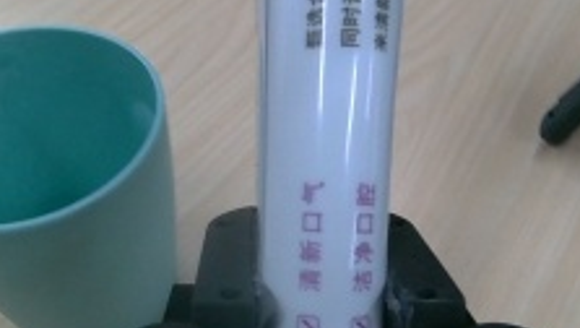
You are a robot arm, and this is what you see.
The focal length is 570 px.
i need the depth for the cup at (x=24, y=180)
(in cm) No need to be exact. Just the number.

22

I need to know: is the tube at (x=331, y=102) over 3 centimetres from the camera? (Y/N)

Y.

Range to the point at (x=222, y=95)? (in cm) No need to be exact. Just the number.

32

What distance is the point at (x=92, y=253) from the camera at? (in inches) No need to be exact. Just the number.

6

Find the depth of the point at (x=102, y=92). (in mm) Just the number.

206

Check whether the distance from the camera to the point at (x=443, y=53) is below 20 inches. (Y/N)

Y.

